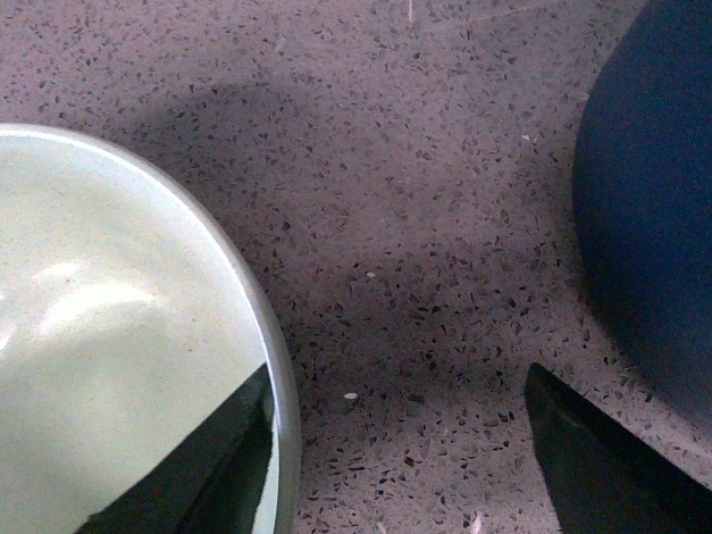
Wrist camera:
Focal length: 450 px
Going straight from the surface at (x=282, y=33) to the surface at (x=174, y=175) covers 56 mm.
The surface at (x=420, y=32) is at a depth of 137 mm.
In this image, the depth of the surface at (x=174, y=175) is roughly 139 mm.
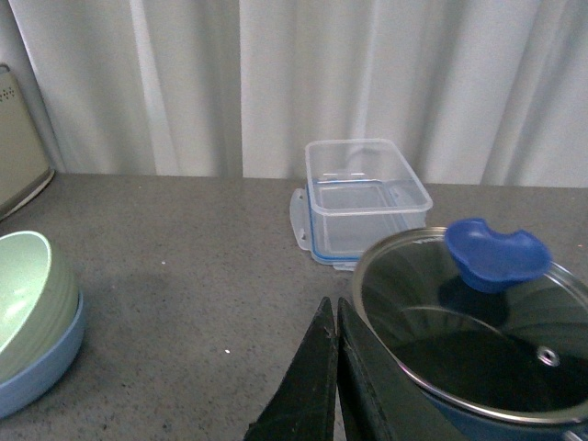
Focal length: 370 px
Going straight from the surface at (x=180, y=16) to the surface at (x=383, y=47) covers 274 mm.
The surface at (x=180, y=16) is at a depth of 481 mm.
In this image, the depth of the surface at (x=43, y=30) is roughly 492 mm.
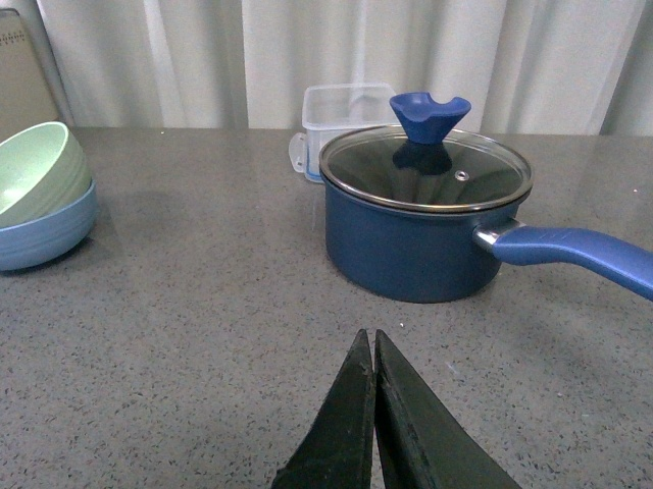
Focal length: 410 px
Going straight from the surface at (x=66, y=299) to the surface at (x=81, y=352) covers 70 mm.
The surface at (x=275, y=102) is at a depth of 674 mm.
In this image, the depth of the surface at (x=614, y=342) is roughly 283 mm.
